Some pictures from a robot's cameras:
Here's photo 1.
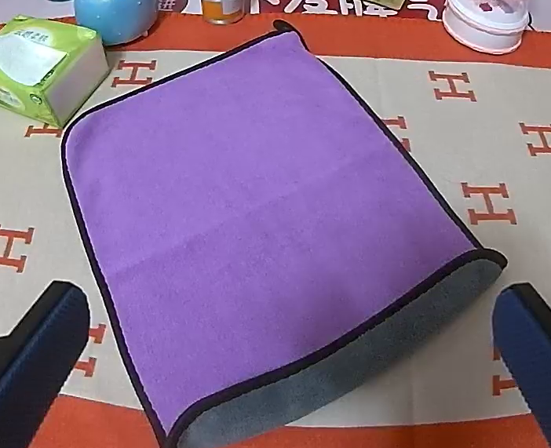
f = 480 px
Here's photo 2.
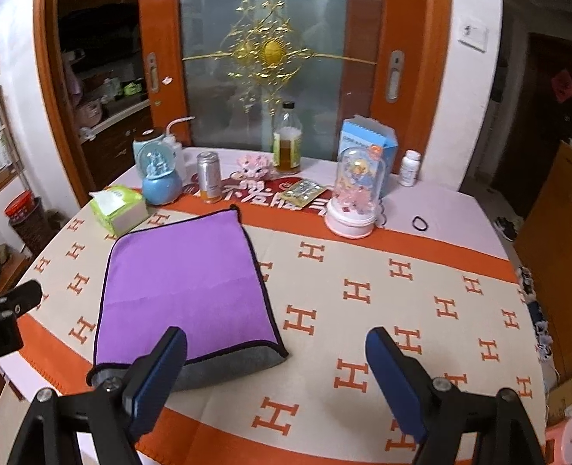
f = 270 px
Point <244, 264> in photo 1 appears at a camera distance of 0.383 m.
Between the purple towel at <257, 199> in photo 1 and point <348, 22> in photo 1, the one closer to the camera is the purple towel at <257, 199> in photo 1.
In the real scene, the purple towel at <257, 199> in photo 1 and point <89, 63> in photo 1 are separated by 0.234 m, point to point.
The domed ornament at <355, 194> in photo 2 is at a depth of 0.485 m.
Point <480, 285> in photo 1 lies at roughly 0.354 m from the camera.
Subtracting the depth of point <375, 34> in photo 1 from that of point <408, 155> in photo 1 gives -0.090 m.
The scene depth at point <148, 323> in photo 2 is 0.351 m.
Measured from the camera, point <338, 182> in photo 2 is 0.498 m away.
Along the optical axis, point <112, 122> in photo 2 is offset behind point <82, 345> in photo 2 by 1.006 m.
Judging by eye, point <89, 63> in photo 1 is 0.459 m from the camera.
